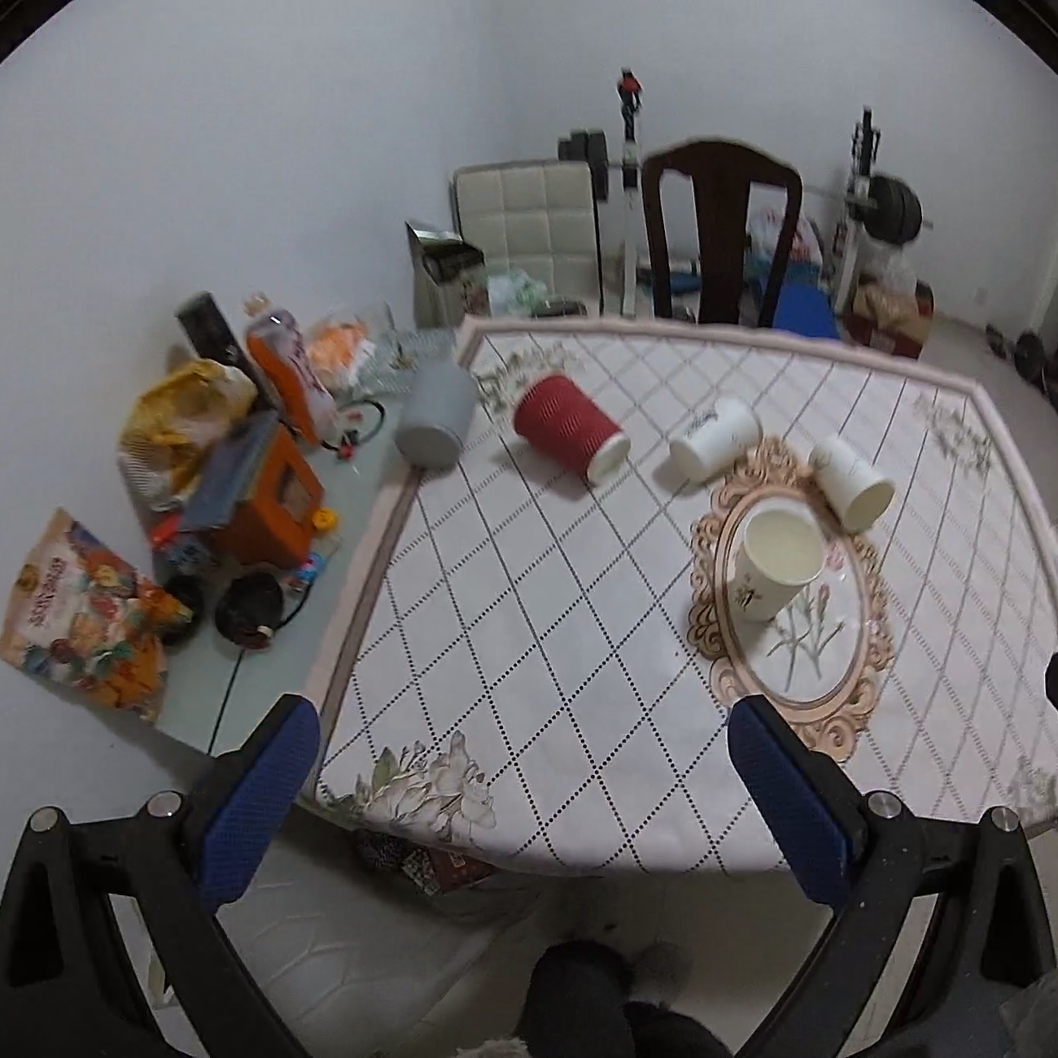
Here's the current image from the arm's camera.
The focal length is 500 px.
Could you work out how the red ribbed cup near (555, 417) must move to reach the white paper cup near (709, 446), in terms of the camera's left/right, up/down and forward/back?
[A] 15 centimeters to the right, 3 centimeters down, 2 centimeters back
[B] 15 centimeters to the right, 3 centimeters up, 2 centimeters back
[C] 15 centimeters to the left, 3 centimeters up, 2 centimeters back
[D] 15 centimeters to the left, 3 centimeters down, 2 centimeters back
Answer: [A] 15 centimeters to the right, 3 centimeters down, 2 centimeters back
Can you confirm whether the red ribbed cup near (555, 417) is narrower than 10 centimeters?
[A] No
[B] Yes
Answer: [B] Yes
